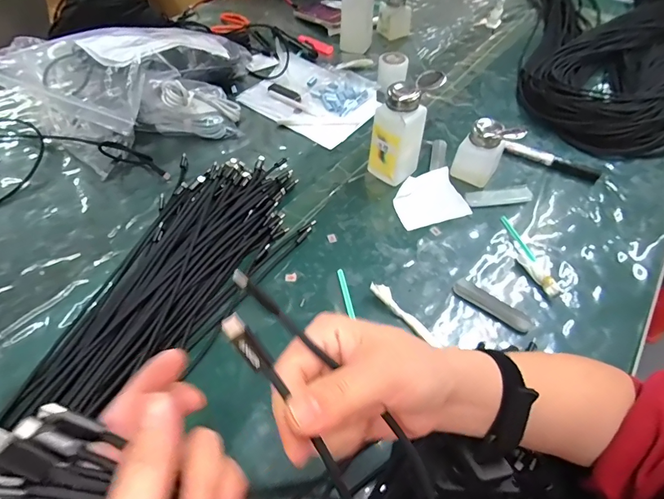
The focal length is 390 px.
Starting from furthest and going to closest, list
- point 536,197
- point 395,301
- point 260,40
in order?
point 260,40, point 536,197, point 395,301

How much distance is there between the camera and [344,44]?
2.574ft

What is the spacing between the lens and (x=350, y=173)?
1.819 ft

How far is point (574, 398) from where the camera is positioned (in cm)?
28.2

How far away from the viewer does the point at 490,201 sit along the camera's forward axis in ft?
1.700

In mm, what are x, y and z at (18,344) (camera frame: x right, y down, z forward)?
(-322, 98, 399)

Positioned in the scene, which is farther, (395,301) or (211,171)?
(211,171)

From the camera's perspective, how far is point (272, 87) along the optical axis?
684 millimetres

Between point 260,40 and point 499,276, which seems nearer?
point 499,276

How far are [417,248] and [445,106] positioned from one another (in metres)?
0.314

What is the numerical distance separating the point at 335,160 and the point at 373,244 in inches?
6.57

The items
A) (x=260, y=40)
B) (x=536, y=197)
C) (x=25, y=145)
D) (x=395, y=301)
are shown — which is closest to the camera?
(x=395, y=301)

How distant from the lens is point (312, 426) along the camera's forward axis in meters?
0.155

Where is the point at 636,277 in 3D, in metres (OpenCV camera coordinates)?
(0.355, 0.032, 0.452)

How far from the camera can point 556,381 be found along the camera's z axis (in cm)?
28.5

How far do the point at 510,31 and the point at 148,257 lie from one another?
0.874 m

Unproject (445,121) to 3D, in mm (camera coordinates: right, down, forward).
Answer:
(188, -212, 641)

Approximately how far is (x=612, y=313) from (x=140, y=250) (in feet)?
1.766

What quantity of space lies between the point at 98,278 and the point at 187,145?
0.849ft

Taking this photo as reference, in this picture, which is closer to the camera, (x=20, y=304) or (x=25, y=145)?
(x=20, y=304)

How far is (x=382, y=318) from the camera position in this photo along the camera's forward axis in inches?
16.45

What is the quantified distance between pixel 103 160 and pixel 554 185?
64.5 cm

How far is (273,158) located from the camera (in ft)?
1.931
